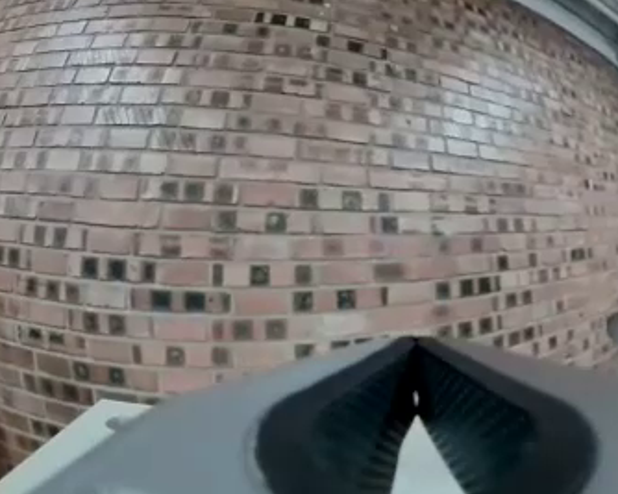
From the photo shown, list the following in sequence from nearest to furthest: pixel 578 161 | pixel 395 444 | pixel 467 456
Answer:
pixel 467 456 → pixel 395 444 → pixel 578 161

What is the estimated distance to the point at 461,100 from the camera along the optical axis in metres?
0.691

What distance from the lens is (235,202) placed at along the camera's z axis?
2.061 ft

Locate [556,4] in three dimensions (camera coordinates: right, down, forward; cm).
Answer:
(131.9, -140.1, 79.6)

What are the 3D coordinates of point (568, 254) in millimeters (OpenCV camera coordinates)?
(877, 61, 694)

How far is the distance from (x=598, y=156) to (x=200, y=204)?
4.955 feet

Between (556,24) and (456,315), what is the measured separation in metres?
1.619

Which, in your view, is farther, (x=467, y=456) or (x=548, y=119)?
(x=548, y=119)

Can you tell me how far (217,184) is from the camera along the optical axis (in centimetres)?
62.6

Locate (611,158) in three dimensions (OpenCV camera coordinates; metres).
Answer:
(1.384, -0.379, 0.754)

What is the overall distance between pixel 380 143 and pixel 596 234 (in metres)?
0.960

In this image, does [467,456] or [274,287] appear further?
[274,287]

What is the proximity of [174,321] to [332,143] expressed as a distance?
52.9cm

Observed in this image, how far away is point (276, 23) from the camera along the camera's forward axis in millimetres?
657

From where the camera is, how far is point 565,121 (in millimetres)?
734

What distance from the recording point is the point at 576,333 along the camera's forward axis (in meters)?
0.678

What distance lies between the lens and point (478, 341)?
65.1 centimetres

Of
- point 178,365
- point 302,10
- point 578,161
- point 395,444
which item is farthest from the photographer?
point 578,161

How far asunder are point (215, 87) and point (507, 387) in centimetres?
77.1

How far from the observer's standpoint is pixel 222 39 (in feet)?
2.106

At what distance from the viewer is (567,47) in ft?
2.558

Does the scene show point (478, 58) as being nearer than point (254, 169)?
No

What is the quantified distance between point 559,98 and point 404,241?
995mm
